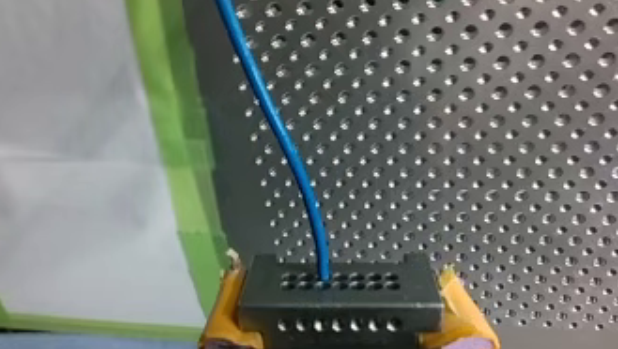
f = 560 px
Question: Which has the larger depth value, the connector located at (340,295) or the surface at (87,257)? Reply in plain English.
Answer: Of the two, the connector located at (340,295) and the surface at (87,257), the farther is the surface at (87,257).

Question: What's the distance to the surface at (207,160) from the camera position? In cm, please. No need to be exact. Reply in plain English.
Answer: The camera sees the surface at (207,160) at a depth of 44 cm.

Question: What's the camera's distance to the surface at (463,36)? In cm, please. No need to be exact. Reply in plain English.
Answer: From where the picture was taken, the surface at (463,36) is about 35 cm away.

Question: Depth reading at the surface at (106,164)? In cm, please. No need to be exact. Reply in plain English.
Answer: Judging by eye, the surface at (106,164) is 47 cm from the camera.

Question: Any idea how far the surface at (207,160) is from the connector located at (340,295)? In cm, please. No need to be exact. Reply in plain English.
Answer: The surface at (207,160) and the connector located at (340,295) sit about 34 cm from each other.

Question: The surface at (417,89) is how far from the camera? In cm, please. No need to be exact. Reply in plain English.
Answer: Seen from the camera, the surface at (417,89) lies at a depth of 37 cm.

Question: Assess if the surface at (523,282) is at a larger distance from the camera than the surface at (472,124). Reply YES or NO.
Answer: YES

